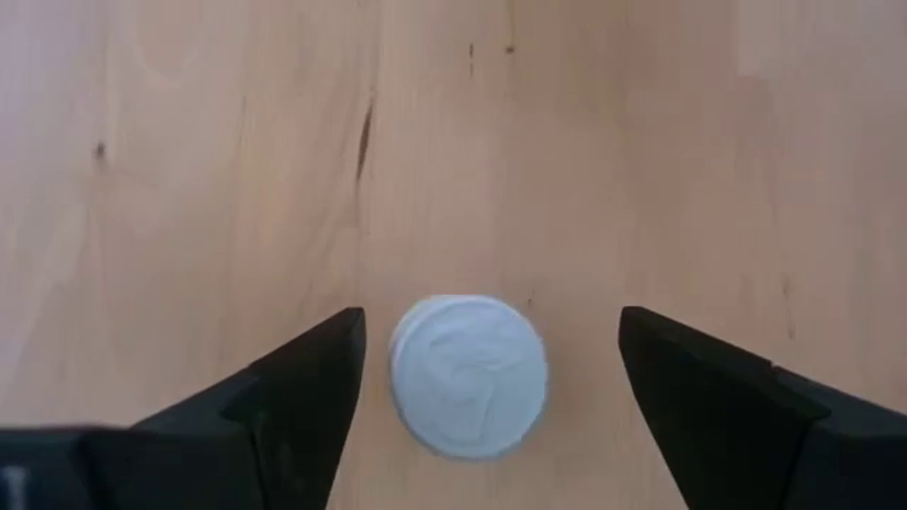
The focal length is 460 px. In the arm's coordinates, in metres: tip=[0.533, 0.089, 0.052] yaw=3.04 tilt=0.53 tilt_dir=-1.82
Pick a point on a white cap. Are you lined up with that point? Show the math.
White cap: at (468, 352)
Where the gripper would land: (496, 334)
Gap right in the picture ≈ -0.009 m
Gap up in the picture ≈ -0.003 m
Picture right, in the arm's axes = (cos(yaw), sin(yaw)) = (cos(3.04), sin(3.04)) = (-0.995, 0.101)
Picture up, in the arm's axes = (-sin(yaw), cos(yaw)) = (-0.101, -0.995)
Move = gap right × picture right + gap up × picture up = -0.009 × (-0.995, 0.101) + (-0.003) × (-0.101, -0.995) = (0.009, 0.002) m
New position = tip + move = (0.533, 0.089) + (0.009, 0.002) = (0.542, 0.091) m
Length of the move = √(0.009² + 0.002²) = 0.009 m
Lined up (within 0.02 m)? 0.009 < 0.02, so yes
